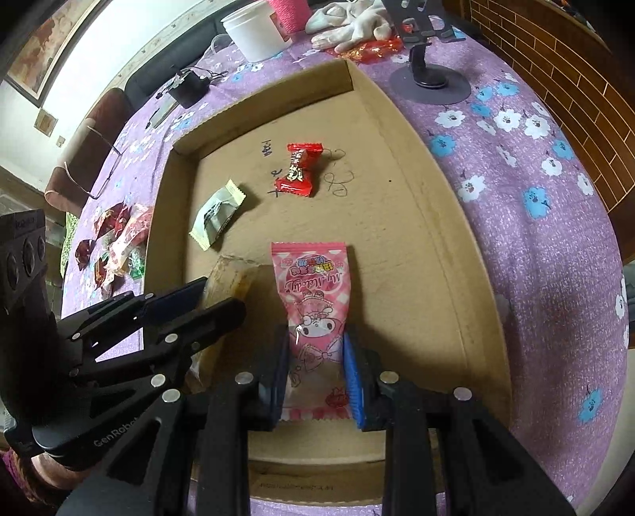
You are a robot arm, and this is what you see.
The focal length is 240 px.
Of point column 146, row 166 and point column 465, row 352, the more remote from the camera is point column 146, row 166.
As the crow flies, the pink cartoon packet near column 314, row 294 to point column 146, row 166 is 37.7cm.
The estimated depth of the pink cartoon packet near column 314, row 294 from the camera is 12.3cm.
Point column 331, row 461 sits 11.0cm from the camera.
